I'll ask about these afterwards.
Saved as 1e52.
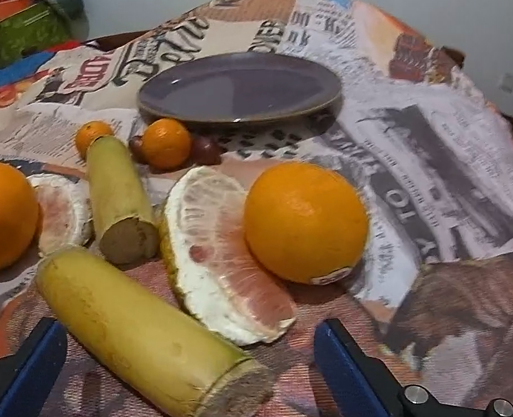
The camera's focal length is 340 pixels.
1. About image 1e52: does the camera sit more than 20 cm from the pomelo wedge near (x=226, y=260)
No.
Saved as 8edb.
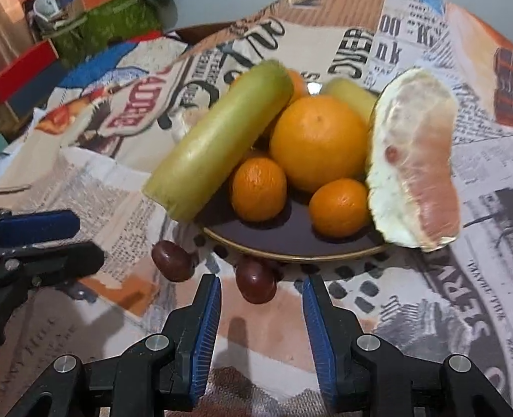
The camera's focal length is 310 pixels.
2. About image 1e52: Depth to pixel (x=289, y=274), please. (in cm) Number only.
15
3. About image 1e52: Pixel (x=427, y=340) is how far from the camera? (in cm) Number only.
15
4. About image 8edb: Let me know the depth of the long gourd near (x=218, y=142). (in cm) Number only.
16
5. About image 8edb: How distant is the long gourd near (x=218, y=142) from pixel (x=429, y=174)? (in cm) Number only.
11
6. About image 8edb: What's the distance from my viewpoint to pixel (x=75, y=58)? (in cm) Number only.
129
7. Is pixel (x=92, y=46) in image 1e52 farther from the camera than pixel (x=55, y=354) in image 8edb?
Yes.
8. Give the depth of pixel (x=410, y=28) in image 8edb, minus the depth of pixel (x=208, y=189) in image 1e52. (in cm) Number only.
17
